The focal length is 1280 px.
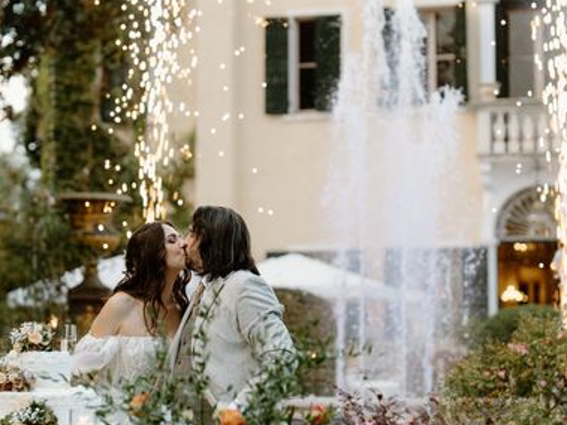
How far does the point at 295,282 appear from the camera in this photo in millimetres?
16893

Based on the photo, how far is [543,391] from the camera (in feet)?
28.7

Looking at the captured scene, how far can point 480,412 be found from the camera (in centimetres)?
768

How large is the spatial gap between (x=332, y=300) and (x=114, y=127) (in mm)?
5030

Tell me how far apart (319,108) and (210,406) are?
15.3m

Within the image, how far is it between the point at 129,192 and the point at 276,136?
99.2 inches

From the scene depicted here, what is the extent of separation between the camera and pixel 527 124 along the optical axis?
1918 centimetres

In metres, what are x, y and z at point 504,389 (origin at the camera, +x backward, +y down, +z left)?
(-9.25, 1.27, -1.59)

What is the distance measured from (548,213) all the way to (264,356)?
51.2 ft

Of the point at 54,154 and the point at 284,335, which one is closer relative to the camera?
the point at 284,335

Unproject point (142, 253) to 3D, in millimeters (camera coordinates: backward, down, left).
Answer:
(-6090, 195, 667)

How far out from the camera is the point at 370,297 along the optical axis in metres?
17.2

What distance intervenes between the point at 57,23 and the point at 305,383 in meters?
11.0

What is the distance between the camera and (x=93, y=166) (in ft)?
67.2

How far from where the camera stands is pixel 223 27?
2048cm

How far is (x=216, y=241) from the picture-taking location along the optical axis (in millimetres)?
5211

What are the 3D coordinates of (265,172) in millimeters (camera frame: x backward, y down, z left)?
(-20411, -631, 286)

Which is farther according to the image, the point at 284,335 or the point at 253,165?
the point at 253,165

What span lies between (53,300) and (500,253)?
22.5 feet

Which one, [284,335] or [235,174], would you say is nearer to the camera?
[284,335]

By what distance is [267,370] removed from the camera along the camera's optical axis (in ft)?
15.2
